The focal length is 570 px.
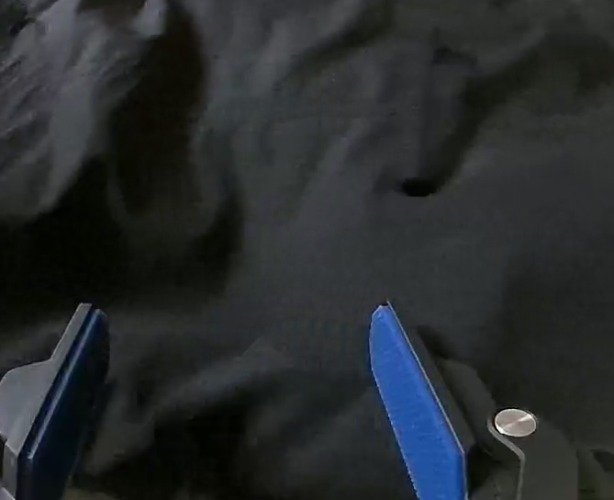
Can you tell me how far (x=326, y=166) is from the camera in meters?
0.178

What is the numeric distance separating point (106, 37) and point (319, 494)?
0.191m

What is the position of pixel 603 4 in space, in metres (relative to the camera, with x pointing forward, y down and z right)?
(0.265, -0.130, 0.172)

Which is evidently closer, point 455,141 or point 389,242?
point 389,242

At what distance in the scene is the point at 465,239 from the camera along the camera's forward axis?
0.495ft

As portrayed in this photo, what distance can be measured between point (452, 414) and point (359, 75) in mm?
146

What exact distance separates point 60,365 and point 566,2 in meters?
0.291

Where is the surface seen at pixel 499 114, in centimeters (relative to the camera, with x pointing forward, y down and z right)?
(19.1, -4.7, 7.1)

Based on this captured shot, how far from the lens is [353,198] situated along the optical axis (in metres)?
0.169

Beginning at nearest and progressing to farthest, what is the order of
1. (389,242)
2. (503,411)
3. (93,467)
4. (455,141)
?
(503,411) → (93,467) → (389,242) → (455,141)

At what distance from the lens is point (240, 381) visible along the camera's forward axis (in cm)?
13.4

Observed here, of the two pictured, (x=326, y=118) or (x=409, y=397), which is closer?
(x=409, y=397)

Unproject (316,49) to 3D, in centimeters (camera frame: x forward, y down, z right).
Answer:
(21.0, -7.8, 0.4)

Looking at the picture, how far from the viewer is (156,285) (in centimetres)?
15.7

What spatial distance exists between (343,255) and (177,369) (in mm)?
55

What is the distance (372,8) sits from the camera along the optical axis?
22.5cm

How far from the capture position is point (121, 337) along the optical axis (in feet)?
0.481

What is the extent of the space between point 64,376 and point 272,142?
0.118 metres

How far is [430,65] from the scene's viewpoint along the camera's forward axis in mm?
201

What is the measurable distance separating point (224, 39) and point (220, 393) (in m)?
0.151

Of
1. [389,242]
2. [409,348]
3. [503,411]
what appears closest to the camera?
[503,411]

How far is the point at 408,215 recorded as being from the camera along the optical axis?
6.34 inches

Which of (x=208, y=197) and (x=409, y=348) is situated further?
(x=208, y=197)
